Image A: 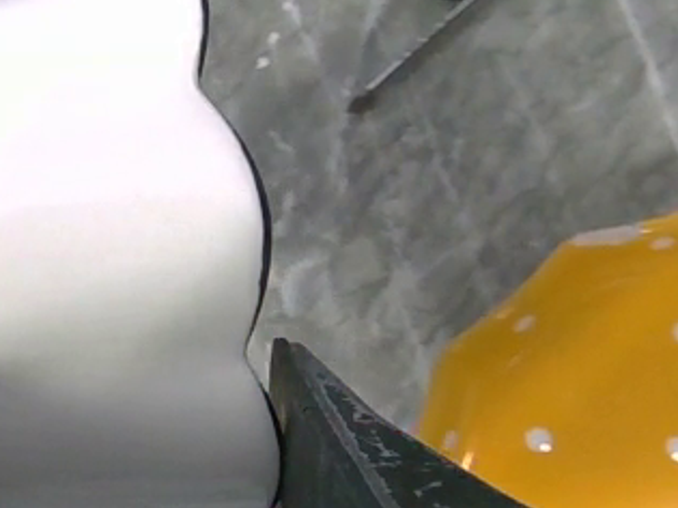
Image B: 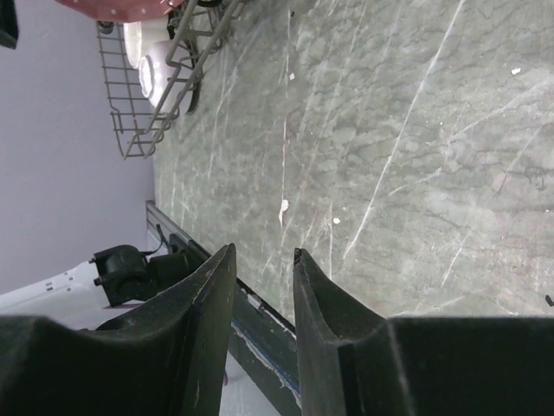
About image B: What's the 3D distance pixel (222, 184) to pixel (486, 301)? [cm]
Approximately 37.0 centimeters.
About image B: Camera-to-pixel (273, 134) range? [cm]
Approximately 39.1 centimeters.
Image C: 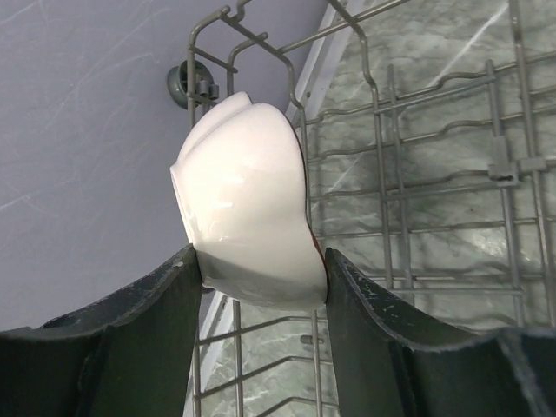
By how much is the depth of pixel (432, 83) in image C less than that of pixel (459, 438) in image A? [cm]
6.6 centimeters.
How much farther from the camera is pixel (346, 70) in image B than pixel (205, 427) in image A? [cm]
16.6 centimeters.
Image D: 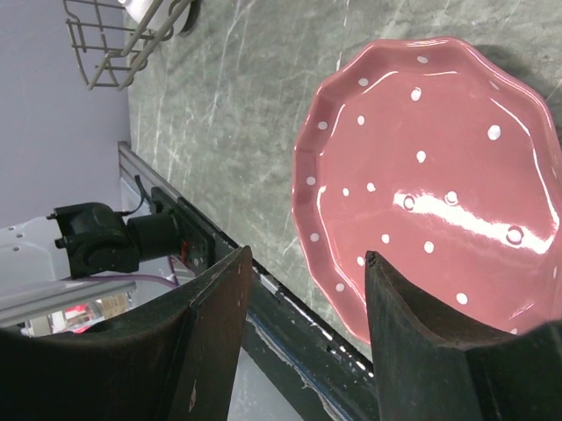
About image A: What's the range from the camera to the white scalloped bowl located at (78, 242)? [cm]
Approximately 12.0 centimeters.
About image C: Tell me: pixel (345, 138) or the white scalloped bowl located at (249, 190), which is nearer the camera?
The white scalloped bowl located at (249, 190).
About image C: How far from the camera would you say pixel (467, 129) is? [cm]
Approximately 22.1 centimeters.
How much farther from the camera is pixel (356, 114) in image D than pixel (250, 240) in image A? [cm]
12.5 centimeters.
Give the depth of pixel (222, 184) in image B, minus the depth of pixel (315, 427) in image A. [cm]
41.1 centimeters.
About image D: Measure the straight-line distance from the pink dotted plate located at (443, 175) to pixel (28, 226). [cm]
Approximately 45.3 centimeters.
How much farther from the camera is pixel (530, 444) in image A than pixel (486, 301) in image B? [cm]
8.3 centimeters.
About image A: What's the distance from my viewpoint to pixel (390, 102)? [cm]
Approximately 35.3 centimeters.
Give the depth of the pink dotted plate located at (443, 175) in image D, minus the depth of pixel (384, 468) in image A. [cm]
11.1 centimeters.
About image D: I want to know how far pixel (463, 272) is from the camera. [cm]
Approximately 20.3 centimeters.
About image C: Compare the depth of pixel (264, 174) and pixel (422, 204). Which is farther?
Pixel (422, 204).
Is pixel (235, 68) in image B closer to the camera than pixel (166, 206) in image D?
Yes.
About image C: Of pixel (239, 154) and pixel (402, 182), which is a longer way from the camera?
Pixel (402, 182).
